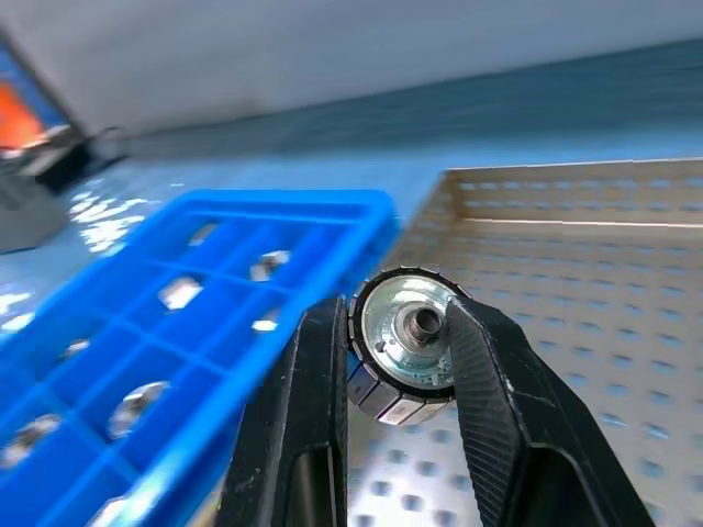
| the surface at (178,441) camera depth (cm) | 16.4 |
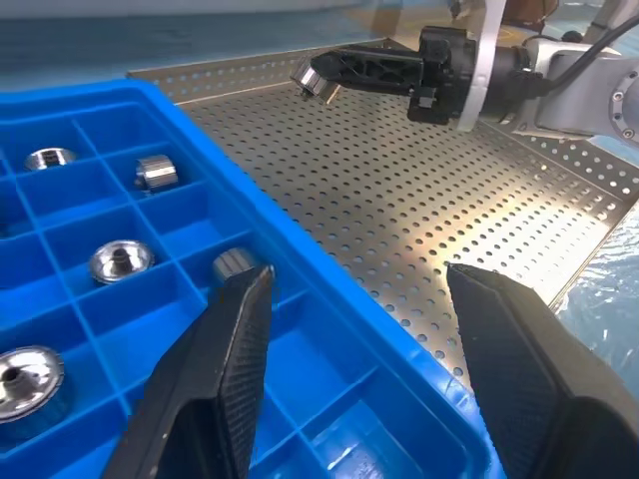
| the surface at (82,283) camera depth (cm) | 23.0 |
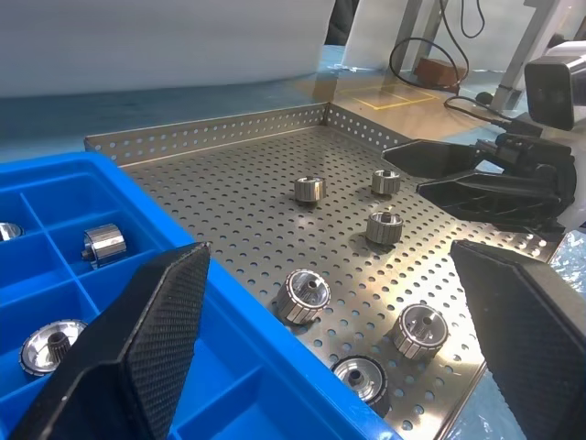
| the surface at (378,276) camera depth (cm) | 32.2 |
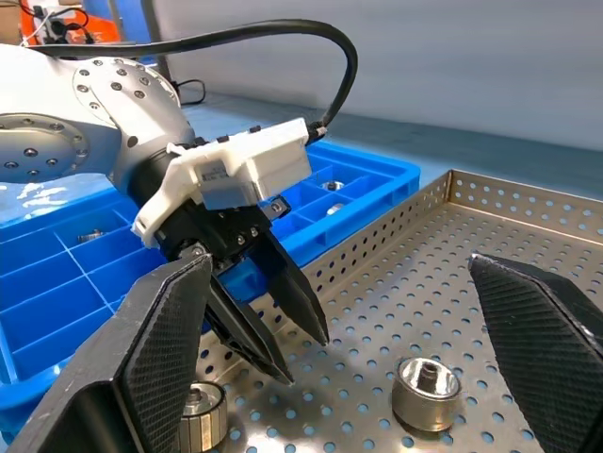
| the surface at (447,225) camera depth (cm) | 37.5 |
